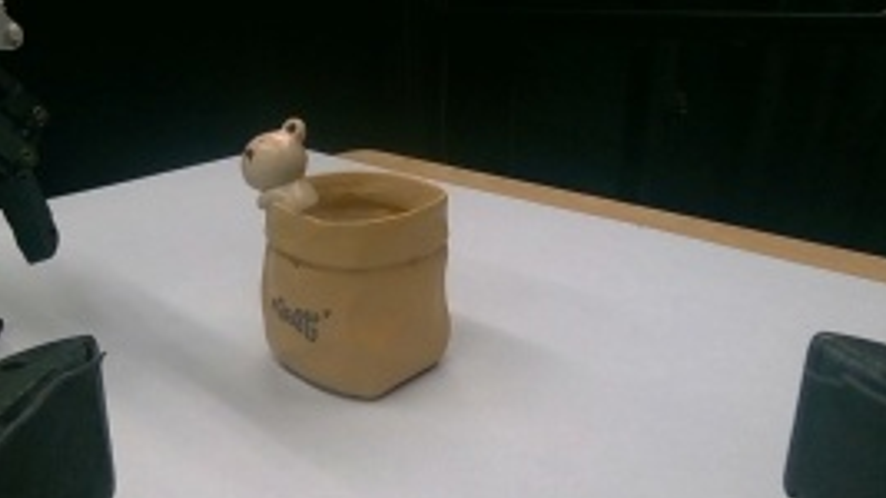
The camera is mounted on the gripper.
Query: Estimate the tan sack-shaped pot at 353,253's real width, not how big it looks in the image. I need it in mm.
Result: 76 millimeters
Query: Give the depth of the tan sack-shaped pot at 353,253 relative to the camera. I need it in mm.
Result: 273 millimeters
